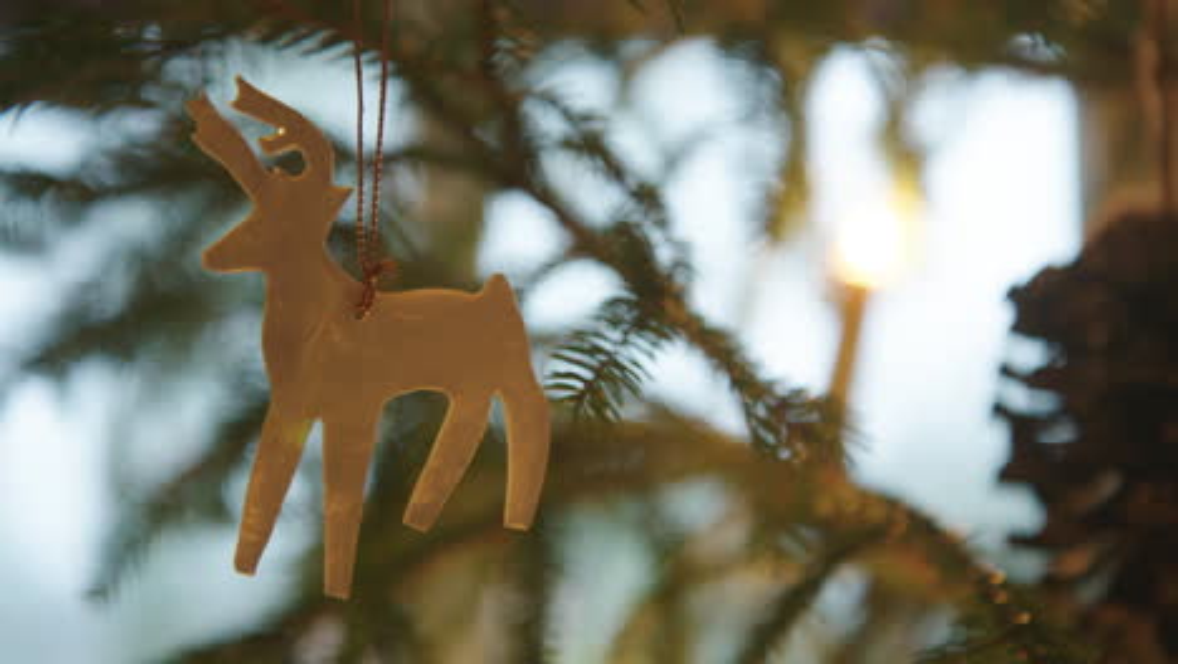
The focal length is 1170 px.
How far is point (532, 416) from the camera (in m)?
0.192
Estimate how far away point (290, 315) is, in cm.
17.8
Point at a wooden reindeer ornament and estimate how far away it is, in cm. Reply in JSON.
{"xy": [358, 350], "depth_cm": 18.3}
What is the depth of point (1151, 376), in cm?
23.8
